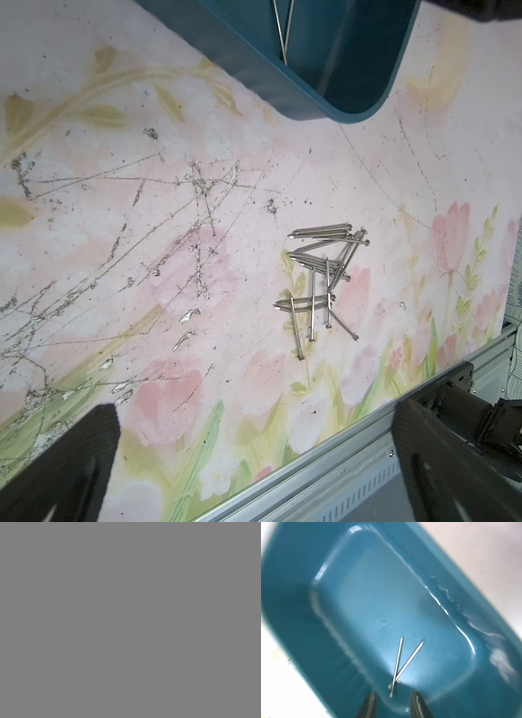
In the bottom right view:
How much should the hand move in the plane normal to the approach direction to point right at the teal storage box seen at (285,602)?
13.0 cm left; 4.1 cm up
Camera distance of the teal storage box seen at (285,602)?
Approx. 15.5 cm
